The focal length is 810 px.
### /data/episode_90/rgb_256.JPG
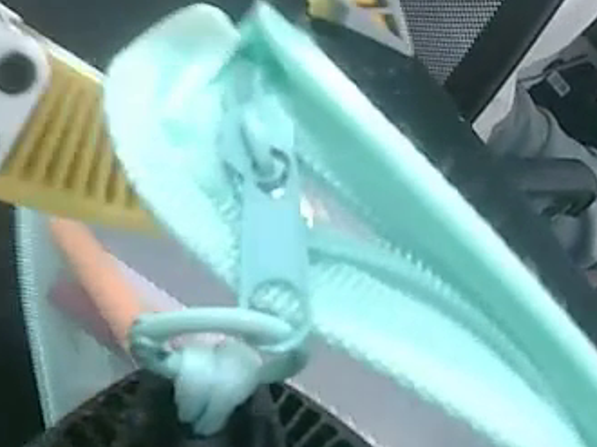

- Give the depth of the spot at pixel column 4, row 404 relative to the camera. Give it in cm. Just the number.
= 25.4
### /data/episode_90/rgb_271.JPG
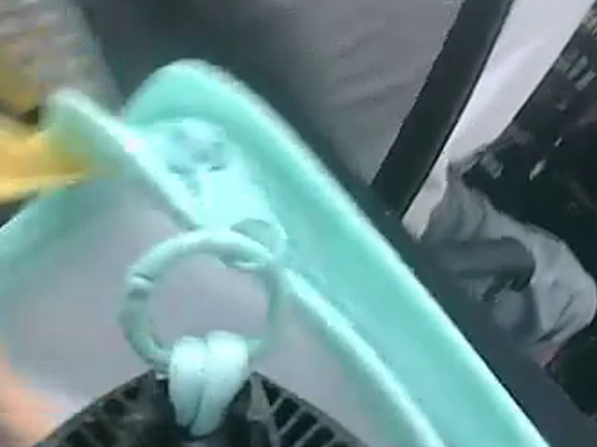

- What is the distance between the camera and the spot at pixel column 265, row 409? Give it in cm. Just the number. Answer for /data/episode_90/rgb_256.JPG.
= 11.5
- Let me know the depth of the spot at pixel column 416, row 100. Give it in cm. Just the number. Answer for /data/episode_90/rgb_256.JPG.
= 45.7
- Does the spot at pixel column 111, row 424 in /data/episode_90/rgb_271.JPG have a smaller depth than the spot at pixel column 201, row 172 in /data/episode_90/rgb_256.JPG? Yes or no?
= Yes
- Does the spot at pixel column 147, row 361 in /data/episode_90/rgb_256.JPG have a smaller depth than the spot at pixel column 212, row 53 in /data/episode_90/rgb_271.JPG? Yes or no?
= Yes
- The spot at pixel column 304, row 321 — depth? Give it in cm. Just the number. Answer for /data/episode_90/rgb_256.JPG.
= 12.2
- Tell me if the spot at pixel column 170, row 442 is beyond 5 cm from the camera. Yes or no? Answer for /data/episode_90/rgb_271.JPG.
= Yes
